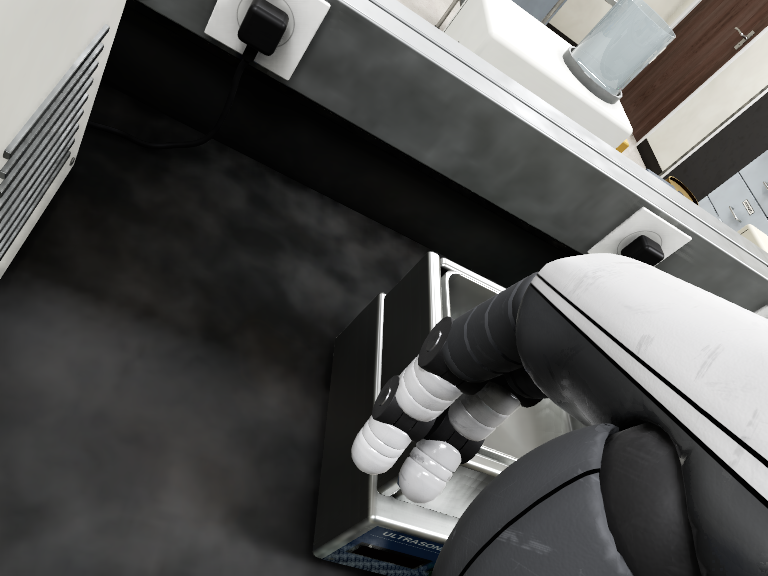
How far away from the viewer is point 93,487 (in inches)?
15.25

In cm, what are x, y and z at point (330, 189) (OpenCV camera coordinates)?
(-6.1, -11.3, 69.3)

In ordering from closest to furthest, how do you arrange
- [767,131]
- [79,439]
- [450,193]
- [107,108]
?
[79,439] → [107,108] → [450,193] → [767,131]

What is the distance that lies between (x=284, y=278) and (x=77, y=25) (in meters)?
0.310

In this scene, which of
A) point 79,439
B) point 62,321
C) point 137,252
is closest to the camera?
point 79,439

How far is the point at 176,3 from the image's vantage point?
0.526 m

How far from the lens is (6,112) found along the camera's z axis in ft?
0.856

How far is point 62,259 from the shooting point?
468 millimetres

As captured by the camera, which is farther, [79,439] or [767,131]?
[767,131]

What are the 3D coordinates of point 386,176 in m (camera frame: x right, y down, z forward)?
(0.003, -0.125, 0.678)

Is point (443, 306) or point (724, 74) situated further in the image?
point (724, 74)

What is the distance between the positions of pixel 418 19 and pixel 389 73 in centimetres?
7.5

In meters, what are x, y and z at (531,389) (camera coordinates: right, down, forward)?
(0.055, 0.038, 0.224)

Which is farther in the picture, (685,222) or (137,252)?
(685,222)

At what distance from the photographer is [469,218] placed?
71.9 centimetres

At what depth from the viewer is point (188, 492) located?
0.419m

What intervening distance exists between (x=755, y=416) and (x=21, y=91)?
0.300m

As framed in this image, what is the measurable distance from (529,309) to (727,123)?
4.818 meters

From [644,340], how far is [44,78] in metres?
0.305

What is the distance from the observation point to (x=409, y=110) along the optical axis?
0.595 meters

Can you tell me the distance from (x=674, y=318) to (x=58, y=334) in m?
0.431

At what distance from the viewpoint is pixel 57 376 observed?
415 mm

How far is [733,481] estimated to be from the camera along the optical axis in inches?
3.18
